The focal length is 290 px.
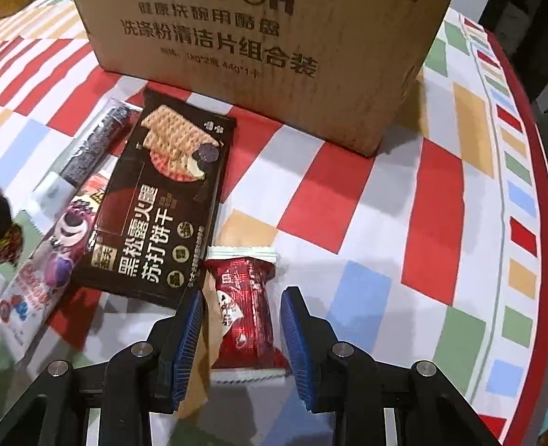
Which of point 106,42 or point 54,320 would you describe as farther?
point 106,42

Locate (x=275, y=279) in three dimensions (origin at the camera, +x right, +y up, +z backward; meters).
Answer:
(0.001, -0.029, -0.145)

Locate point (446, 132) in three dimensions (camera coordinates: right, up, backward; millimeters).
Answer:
(146, 74, -202)

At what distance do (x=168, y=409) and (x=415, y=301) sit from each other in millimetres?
137

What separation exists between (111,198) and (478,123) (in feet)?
1.000

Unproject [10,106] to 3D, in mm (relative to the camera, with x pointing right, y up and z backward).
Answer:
(-264, 120, -183)

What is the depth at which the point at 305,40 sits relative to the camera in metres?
0.119

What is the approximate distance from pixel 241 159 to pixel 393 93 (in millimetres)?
97

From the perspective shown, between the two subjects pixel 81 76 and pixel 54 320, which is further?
pixel 81 76

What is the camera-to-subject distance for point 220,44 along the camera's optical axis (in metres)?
0.139

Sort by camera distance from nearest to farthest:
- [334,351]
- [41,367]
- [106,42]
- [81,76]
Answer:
[334,351] < [41,367] < [106,42] < [81,76]

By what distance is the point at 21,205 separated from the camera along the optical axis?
0.477 ft

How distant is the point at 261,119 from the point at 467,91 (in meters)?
0.236

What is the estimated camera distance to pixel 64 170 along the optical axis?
144mm

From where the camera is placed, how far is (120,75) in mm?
198

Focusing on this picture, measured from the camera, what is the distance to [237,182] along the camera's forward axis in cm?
16.5

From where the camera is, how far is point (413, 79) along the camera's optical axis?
11.5 cm

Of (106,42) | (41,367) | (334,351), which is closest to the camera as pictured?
(334,351)

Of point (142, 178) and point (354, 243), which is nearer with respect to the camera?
point (142, 178)

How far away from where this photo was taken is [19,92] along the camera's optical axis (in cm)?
19.1

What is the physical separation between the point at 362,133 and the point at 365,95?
0.029 meters

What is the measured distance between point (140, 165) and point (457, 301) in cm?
19.8

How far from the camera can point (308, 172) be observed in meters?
0.172
